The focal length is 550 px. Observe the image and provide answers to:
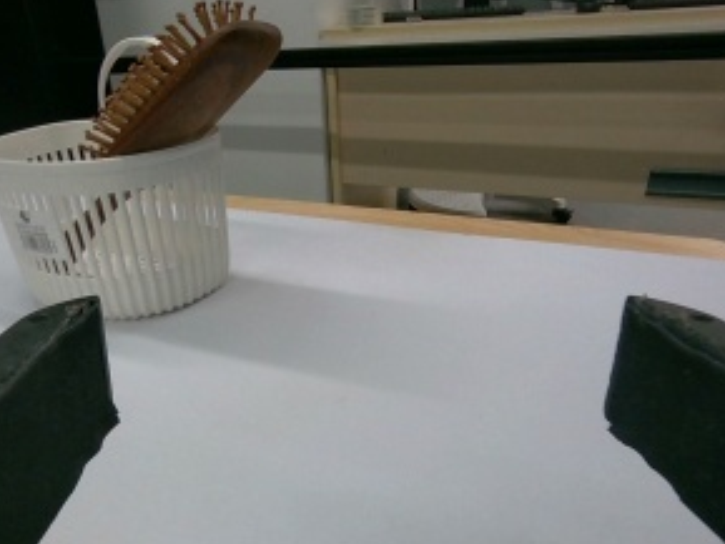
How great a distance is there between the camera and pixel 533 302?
334 mm

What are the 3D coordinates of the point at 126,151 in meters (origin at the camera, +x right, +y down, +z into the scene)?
(-0.128, -0.065, 0.284)

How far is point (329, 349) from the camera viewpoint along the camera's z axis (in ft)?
0.958

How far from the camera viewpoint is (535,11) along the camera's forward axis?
1531 mm

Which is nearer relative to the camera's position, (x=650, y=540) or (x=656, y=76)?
(x=650, y=540)

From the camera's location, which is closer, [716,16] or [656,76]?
[716,16]

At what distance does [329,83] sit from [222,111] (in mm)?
1241

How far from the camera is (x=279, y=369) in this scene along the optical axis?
0.902 feet

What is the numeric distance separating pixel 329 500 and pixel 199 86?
0.654ft

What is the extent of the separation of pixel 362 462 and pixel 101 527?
0.330ft

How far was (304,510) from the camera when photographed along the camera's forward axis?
0.643 feet

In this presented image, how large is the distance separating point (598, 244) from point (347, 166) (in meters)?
1.176

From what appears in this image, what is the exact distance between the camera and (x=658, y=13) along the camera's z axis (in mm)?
1196

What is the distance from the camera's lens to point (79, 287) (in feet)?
1.008

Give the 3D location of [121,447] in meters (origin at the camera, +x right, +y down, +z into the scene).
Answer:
(-0.104, 0.076, 0.224)

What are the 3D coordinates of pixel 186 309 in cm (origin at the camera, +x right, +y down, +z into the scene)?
(-11.1, 2.4, 33.3)

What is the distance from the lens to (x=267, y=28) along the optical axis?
0.282m

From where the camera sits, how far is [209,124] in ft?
1.007

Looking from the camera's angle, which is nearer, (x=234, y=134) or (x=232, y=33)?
(x=232, y=33)

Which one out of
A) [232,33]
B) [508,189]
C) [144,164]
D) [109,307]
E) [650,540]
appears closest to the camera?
[650,540]

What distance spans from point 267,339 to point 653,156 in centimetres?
128.2

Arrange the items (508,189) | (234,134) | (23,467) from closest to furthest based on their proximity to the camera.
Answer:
(23,467) → (508,189) → (234,134)

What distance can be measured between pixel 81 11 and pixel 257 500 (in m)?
1.541
